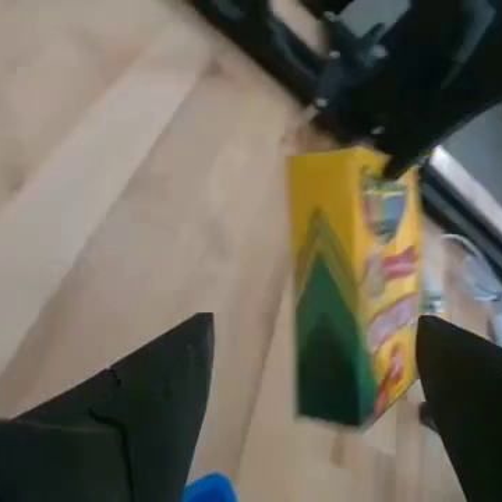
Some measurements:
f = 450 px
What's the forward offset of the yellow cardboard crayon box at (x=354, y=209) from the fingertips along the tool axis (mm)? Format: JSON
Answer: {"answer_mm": 52}
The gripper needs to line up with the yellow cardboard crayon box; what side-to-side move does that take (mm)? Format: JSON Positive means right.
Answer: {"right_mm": 14}
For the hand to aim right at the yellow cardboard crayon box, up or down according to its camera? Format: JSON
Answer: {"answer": "up"}
